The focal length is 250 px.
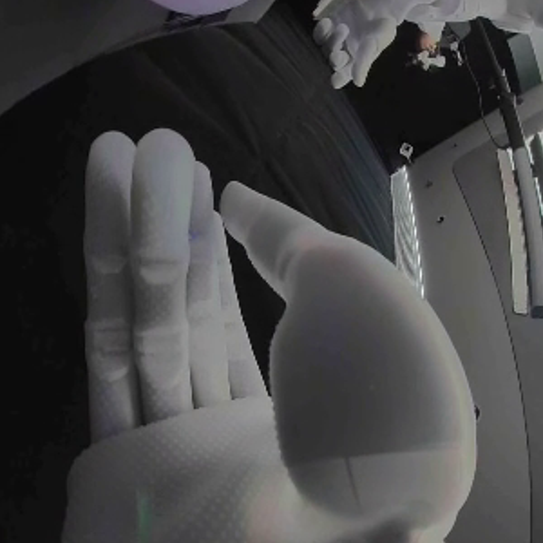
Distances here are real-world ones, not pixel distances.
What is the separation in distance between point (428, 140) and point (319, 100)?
1729 mm

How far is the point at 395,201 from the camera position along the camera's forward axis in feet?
7.601

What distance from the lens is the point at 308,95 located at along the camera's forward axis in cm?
153.2

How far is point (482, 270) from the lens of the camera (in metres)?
1.326

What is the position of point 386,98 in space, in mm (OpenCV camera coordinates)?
(1280, -1556, 2295)

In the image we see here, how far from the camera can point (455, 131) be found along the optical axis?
2.329 meters

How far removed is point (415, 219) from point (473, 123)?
5.330 feet

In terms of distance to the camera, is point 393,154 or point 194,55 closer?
point 194,55

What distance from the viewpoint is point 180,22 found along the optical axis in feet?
1.111

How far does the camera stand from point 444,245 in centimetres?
165.6

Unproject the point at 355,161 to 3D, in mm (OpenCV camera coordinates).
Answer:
(676, -709, 1821)

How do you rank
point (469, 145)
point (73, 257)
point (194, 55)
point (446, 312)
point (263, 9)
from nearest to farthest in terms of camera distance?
point (73, 257) → point (263, 9) → point (194, 55) → point (446, 312) → point (469, 145)

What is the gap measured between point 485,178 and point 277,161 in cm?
209.0

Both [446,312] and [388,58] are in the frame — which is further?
[388,58]

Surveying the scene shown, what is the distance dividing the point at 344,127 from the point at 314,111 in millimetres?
498

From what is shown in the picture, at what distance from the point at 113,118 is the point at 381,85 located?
2.679 metres

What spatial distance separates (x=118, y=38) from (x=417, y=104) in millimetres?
3051

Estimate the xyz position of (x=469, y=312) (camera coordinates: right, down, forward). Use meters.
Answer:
(1.274, 0.204, 1.252)

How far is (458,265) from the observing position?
1479 mm

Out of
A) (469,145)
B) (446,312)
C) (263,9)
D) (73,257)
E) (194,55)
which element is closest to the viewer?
(73,257)

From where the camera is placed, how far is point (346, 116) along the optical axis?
2.004 meters

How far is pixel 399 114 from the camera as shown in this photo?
235.3 cm
